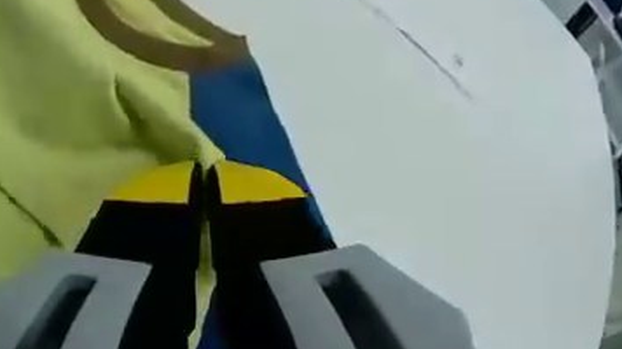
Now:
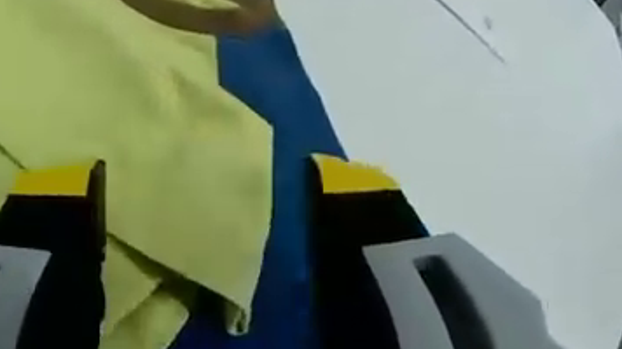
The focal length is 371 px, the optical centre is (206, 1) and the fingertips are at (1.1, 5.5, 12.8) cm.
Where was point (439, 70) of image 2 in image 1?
[405, 108]
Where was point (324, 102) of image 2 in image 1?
[291, 140]
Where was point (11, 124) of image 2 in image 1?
out of view
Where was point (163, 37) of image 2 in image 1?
[138, 71]
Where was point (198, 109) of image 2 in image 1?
[168, 141]
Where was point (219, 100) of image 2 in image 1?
[188, 134]
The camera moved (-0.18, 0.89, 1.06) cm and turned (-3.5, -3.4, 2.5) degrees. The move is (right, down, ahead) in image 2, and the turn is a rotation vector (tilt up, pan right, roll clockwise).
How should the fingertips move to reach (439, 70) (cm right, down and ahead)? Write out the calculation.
Same point in image 1: (405, 108)
Lens distortion: too large to triangulate
Estimated depth ≈ 23.8 cm
Right of the camera ≈ 17.8 cm
Down from the camera ≈ 5.3 cm
Offset = (right, down, depth) - fingertips = (17.8, 5.3, 23.8) - (1.1, 5.5, 12.8) = (16.7, -0.2, 11.0) cm
Between the fingers? no
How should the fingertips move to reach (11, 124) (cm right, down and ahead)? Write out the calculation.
Same point in image 1: out of view, so can't triangulate
Estimated depth ≈ 14.6 cm
Right of the camera ≈ -8.9 cm
Down from the camera ≈ 5.7 cm
Offset = (right, down, depth) - fingertips = (-8.9, 5.7, 14.6) - (1.1, 5.5, 12.8) = (-10.0, 0.2, 1.8) cm
Between the fingers? no
